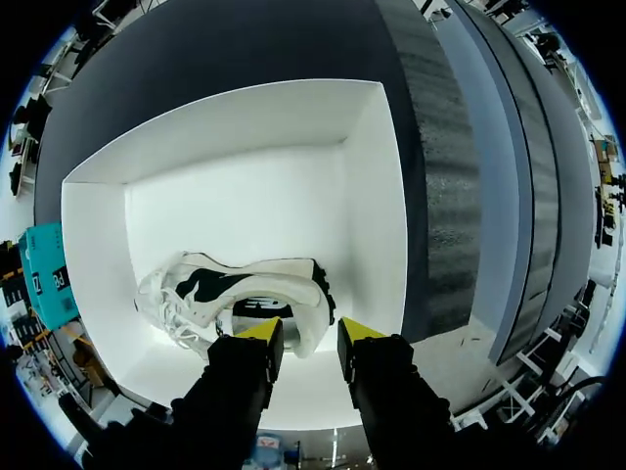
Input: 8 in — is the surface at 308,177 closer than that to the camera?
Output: no
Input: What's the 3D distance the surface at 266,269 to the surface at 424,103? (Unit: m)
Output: 0.337 m
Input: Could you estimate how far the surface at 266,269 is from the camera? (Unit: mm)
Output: 248 mm
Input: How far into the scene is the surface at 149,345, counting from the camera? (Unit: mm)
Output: 265 mm
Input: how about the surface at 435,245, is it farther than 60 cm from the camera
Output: no
